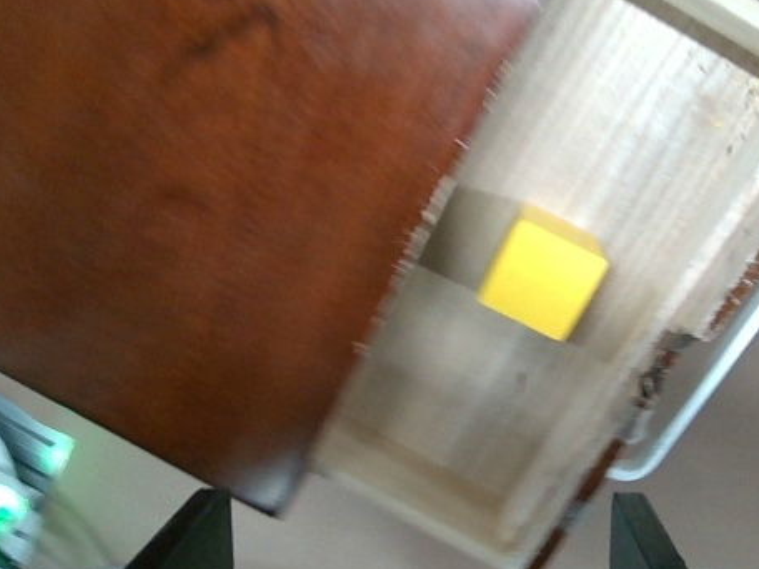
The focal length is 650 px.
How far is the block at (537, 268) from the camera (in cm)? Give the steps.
Real size: about 5.1 cm
Opposite edges: (500, 250), (592, 296)
Size in the image = sqrt((592 - 500)^2 + (296 - 250)^2) = 103 px
Distance from the camera = focal length * real size / size in the image = 650 * 5.1 / 103 = 32.2 cm
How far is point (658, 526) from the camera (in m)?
0.130
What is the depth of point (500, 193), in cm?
36.2
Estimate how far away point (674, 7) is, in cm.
31.1
